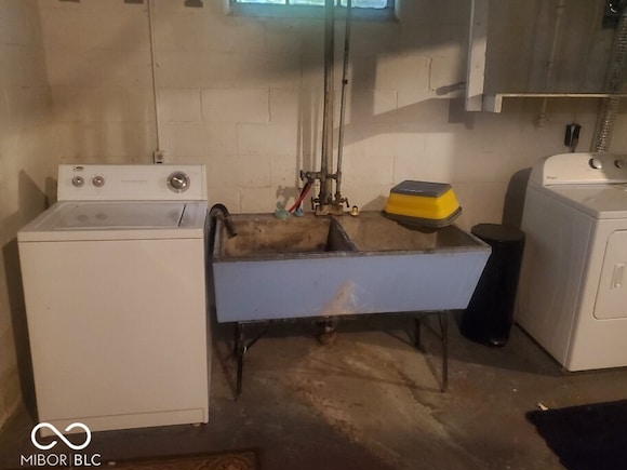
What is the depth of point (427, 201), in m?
2.428
